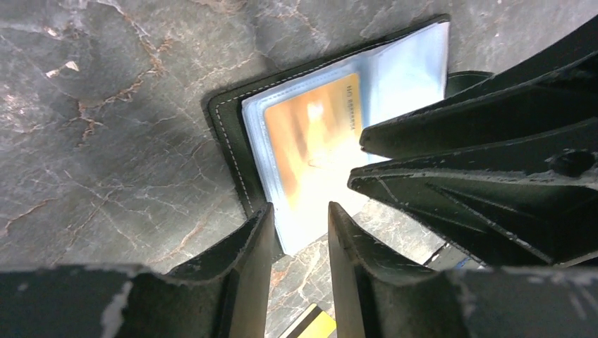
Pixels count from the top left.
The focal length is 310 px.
I'd like the distance from the camera to point (x=254, y=206). Give it in centimeters. Leave out the unit.
Answer:
15.5
Range to point (x=349, y=158) in centimeters? Leave out the unit.
Answer:
17.4
Depth to point (x=80, y=203), please. Give it in centimeters. Leave out the unit.
Answer:
11.4
Find the distance between point (x=125, y=170) and the camera. Give it in centimeters. Leave out the unit.
Answer:
11.9
What is the direct line distance between point (x=558, y=201) and point (x=151, y=22) in centimeters? Leave out the unit.
Answer:
15.2
Compute the depth of point (x=151, y=22) in camera coordinates. Give it in centimeters. Leave out the unit.
Answer:
10.5
